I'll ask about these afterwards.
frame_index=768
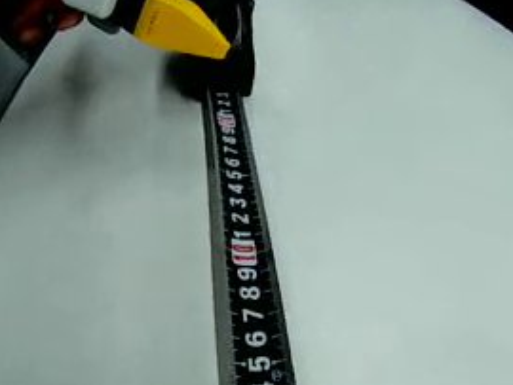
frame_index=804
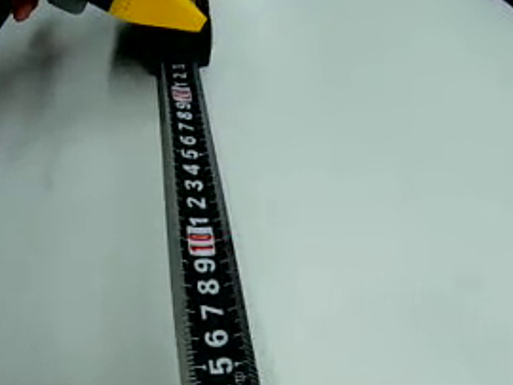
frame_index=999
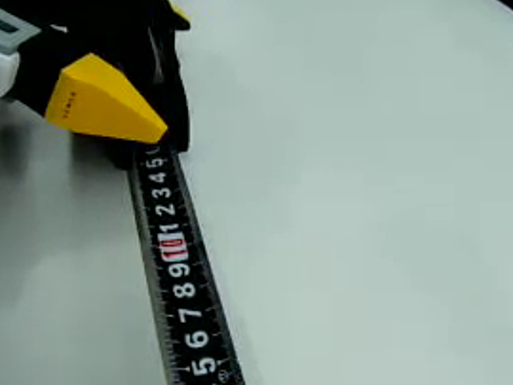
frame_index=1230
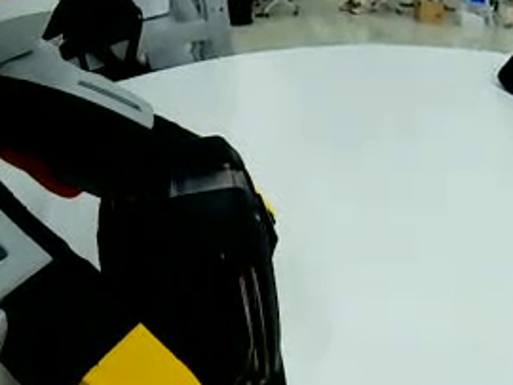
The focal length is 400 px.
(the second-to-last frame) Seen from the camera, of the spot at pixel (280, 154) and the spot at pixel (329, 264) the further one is the spot at pixel (280, 154).
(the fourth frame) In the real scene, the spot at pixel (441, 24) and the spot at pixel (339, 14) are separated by 40 in, point to point.
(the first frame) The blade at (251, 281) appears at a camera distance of 6 in.
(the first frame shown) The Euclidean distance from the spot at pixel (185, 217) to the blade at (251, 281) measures 2 in.
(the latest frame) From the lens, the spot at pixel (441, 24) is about 137 in away.
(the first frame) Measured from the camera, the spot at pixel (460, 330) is 6 in away.
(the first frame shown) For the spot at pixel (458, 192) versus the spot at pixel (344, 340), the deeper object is the spot at pixel (458, 192).
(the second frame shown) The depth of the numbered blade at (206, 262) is 6 in.
